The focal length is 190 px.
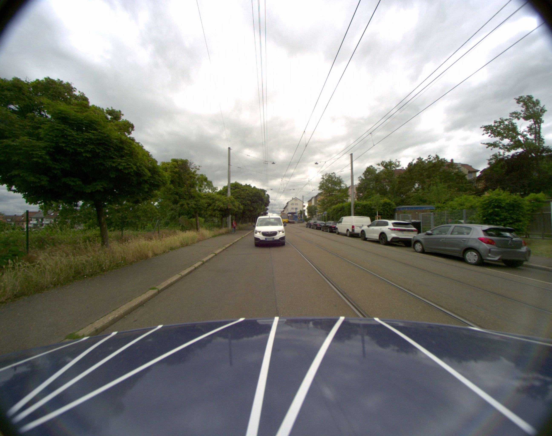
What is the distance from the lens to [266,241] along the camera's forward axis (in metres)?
10.5

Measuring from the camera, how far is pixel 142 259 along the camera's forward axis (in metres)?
7.29

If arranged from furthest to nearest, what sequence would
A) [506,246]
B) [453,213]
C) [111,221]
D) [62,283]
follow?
[111,221], [453,213], [506,246], [62,283]

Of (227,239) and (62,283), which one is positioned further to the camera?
(227,239)

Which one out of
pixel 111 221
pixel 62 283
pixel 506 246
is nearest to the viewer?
pixel 62 283

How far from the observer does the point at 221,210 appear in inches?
783

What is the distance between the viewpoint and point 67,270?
15.5 ft

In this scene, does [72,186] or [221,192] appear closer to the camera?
[72,186]

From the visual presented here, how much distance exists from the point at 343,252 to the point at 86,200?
10.0m

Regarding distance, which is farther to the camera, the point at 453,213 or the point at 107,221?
the point at 107,221

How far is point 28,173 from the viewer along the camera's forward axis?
161 inches

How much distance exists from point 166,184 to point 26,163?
2954 millimetres

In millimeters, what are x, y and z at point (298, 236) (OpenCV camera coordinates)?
(2204, 1624, 19675)

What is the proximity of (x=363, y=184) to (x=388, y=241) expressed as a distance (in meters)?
50.4

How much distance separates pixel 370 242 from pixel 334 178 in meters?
31.2

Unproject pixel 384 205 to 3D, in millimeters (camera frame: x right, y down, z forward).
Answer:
(13856, -1909, 25042)

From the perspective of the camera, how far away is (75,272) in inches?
190

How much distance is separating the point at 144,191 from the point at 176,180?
7.70 meters

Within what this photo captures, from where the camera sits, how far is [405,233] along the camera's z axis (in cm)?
1140

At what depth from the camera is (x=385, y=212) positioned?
981 inches

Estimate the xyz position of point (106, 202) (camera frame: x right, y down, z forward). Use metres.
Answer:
(-5.47, -0.55, 6.20)

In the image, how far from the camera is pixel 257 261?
7.85m

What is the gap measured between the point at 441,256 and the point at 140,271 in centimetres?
1146
